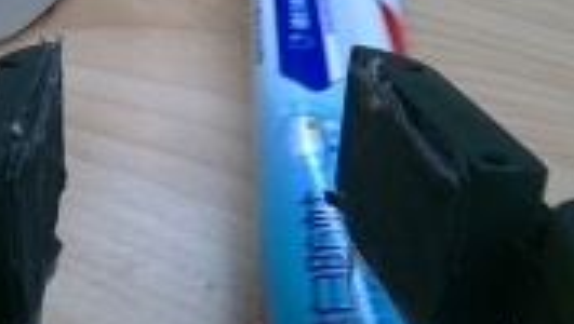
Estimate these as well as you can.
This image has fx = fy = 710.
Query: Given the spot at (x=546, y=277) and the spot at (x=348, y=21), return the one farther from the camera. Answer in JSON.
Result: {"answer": "spot at (x=348, y=21)"}
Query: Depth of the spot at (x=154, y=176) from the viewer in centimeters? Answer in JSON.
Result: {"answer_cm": 17.5}
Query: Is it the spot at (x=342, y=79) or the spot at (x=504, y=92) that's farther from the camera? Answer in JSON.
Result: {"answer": "spot at (x=504, y=92)"}
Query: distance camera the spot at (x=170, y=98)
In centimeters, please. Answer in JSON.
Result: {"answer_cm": 18.8}
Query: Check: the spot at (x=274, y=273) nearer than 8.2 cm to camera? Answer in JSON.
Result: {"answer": false}
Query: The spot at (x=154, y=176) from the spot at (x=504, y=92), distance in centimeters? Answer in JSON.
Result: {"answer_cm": 10.1}
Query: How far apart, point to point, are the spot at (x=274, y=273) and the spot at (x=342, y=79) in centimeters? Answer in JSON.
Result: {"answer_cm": 4.5}
